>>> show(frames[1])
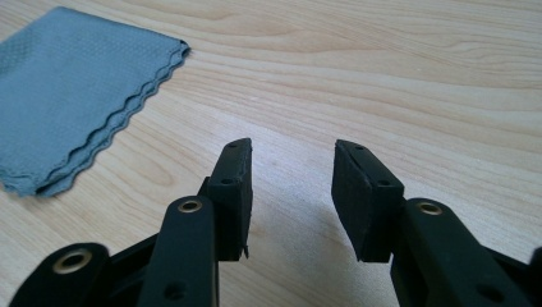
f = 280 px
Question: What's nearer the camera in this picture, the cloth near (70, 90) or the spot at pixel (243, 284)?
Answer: The spot at pixel (243, 284).

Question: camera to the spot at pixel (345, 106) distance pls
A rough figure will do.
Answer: Roughly 15 cm.

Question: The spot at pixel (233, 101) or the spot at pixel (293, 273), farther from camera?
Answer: The spot at pixel (233, 101).

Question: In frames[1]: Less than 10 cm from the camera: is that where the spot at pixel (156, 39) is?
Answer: No.

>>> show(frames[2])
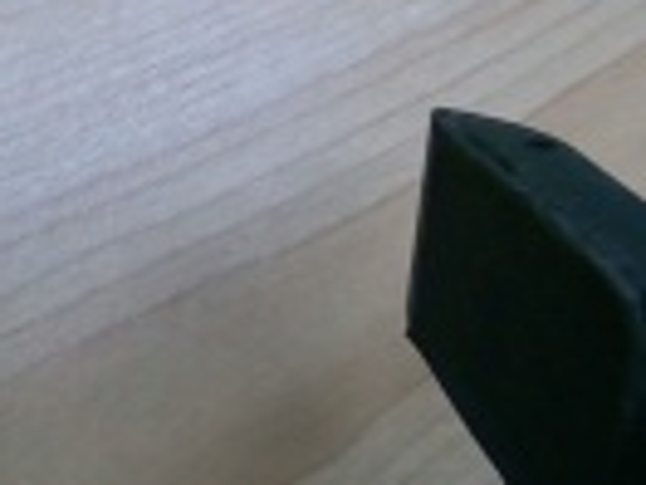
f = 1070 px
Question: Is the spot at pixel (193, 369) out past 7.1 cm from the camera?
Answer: Yes.

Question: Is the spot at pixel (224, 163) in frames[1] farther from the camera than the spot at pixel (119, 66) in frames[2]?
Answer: No.

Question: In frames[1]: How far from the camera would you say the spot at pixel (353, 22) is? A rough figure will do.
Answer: Roughly 19 cm.

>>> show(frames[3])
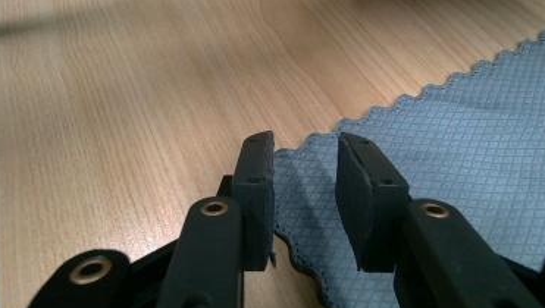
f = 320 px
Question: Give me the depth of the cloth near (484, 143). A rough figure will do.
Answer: Roughly 12 cm.

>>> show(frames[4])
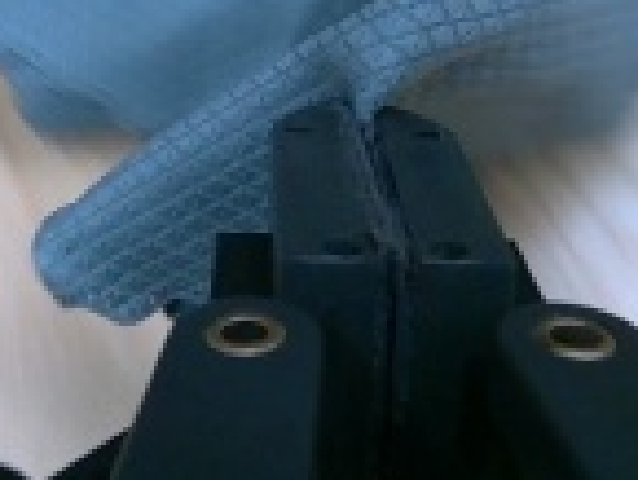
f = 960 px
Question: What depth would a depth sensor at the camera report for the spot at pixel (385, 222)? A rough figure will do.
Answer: Roughly 8 cm.

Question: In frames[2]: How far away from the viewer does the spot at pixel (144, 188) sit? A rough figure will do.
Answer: Roughly 12 cm.

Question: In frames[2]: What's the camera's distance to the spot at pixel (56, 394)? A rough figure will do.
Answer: Roughly 11 cm.

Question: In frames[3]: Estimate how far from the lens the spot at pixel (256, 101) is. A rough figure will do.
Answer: Roughly 13 cm.

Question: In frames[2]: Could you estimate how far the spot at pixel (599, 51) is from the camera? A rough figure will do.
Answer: Roughly 16 cm.

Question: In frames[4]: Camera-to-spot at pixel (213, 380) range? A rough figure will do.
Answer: Roughly 7 cm.

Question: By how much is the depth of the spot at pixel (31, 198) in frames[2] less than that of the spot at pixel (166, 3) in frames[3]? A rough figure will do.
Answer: 4 cm.

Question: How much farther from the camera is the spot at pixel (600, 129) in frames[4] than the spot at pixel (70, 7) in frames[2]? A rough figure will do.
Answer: 4 cm.

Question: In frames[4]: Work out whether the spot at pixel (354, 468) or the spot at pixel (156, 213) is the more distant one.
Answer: The spot at pixel (156, 213).

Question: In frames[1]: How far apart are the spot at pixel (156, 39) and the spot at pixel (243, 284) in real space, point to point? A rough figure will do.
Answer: Roughly 16 cm.

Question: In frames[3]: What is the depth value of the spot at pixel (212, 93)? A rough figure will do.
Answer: Roughly 13 cm.

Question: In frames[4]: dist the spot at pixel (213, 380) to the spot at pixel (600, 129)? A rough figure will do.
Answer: Roughly 12 cm.

